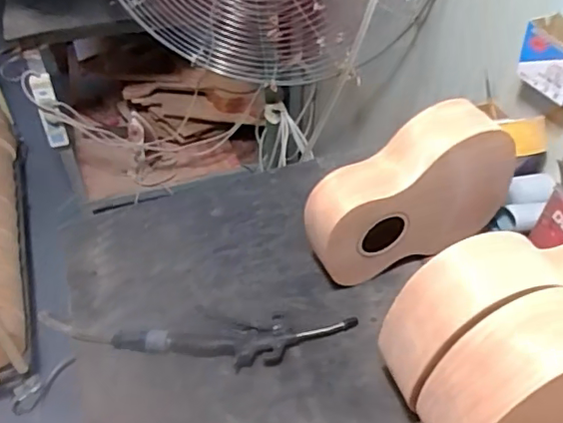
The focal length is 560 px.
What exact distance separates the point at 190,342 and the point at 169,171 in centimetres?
123.7

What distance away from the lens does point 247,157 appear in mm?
2081

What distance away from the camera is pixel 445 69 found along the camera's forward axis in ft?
3.962

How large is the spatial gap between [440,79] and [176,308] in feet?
2.630

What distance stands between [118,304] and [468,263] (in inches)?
19.34

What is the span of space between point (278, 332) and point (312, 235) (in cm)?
13.6

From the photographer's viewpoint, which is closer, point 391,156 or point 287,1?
point 391,156

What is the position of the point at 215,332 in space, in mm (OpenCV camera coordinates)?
(-90, 165, 756)

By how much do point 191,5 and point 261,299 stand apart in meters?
0.722

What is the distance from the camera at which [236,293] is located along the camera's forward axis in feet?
2.649

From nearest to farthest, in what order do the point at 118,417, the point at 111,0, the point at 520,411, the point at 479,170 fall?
1. the point at 520,411
2. the point at 118,417
3. the point at 479,170
4. the point at 111,0

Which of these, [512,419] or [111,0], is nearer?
[512,419]

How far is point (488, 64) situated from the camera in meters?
1.154

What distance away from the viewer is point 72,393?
4.924 ft

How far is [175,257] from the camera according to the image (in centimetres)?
84.8

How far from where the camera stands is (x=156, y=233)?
88.0 cm

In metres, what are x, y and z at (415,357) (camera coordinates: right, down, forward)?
(0.139, 0.151, 0.575)

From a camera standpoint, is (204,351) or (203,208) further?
(203,208)

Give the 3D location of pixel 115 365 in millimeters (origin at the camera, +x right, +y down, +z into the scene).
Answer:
(-216, 200, 724)

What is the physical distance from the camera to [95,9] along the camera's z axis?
1.402 m

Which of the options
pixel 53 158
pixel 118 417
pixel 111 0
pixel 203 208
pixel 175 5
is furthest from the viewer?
pixel 53 158

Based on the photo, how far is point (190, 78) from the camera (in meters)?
1.880

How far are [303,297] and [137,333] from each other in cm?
23.3
